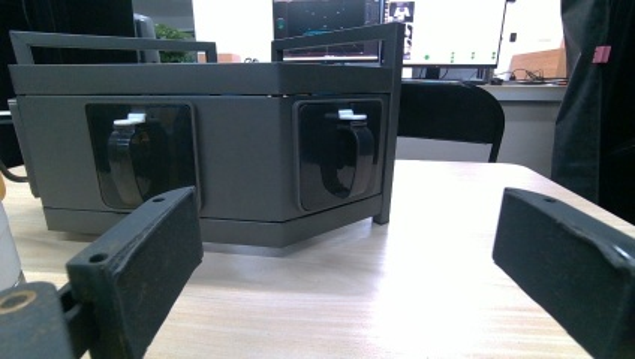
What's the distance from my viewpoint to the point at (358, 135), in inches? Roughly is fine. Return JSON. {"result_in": 7}
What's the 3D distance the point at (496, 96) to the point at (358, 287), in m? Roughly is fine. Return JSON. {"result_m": 1.61}
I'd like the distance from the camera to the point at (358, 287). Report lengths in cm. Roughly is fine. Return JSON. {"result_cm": 17}
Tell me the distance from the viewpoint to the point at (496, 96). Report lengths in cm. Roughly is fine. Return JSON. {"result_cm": 149}
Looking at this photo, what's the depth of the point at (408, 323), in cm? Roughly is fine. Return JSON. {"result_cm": 15}
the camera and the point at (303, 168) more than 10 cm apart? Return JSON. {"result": true}
